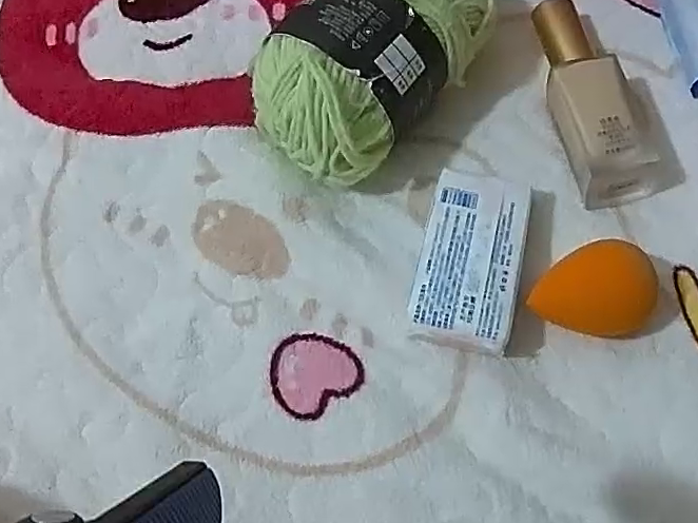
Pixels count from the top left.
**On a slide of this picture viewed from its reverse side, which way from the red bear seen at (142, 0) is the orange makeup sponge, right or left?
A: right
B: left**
B

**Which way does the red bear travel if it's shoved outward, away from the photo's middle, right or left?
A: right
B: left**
B

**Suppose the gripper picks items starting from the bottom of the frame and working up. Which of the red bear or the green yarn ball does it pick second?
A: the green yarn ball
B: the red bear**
B

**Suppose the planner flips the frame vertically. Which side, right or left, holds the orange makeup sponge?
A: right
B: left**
A

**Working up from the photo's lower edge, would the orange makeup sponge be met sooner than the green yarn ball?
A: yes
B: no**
A

